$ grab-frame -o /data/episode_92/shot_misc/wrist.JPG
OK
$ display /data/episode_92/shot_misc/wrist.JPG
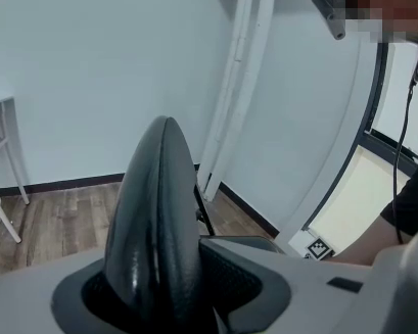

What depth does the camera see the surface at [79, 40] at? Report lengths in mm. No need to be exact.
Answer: 554 mm
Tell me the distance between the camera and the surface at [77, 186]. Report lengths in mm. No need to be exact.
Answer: 954 mm
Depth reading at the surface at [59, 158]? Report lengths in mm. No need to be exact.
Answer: 785 mm
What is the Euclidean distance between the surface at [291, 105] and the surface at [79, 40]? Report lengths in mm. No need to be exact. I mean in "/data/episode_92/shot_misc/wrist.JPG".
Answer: 1405 mm
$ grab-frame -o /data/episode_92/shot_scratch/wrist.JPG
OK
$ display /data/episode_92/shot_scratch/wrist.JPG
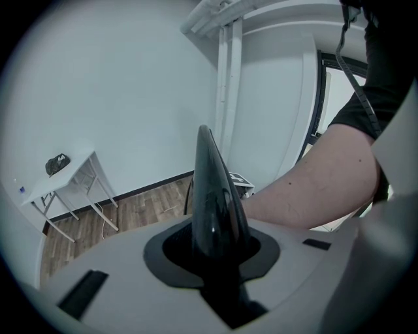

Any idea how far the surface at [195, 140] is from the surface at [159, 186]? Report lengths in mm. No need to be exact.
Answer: 877 mm
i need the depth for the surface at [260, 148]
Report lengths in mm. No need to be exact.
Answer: 992 mm
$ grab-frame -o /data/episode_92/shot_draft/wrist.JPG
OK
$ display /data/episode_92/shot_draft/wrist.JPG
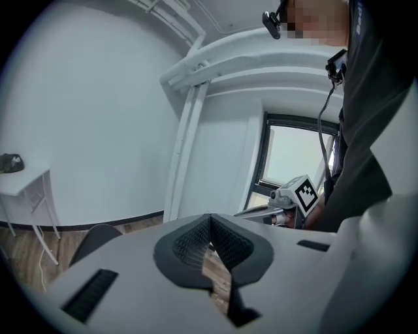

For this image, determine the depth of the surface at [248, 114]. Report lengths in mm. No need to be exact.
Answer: 896 mm
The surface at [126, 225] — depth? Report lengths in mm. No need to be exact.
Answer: 1008 mm
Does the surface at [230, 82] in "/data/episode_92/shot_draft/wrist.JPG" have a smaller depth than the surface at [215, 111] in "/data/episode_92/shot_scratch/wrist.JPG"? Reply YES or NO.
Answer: YES
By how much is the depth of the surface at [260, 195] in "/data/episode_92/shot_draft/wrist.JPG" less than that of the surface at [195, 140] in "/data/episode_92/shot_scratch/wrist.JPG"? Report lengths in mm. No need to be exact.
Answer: 241 mm
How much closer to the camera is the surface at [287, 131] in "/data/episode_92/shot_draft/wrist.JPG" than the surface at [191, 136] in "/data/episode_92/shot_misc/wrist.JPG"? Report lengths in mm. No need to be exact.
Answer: 470 mm
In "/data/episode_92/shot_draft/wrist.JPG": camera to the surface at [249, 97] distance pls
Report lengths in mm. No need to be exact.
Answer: 883 mm
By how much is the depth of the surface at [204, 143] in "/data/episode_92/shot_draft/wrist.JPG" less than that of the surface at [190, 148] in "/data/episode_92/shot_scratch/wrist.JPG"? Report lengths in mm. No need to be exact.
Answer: 223 mm
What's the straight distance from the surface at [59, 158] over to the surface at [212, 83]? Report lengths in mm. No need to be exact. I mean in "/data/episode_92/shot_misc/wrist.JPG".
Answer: 1431 mm
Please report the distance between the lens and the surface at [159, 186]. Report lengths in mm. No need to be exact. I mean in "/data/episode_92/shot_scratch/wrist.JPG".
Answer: 1380 mm
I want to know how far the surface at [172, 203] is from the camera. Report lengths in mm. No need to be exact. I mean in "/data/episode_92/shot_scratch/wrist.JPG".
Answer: 1154 mm
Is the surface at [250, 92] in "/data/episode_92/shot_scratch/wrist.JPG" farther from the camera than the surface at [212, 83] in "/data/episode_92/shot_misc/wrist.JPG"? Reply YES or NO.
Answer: NO
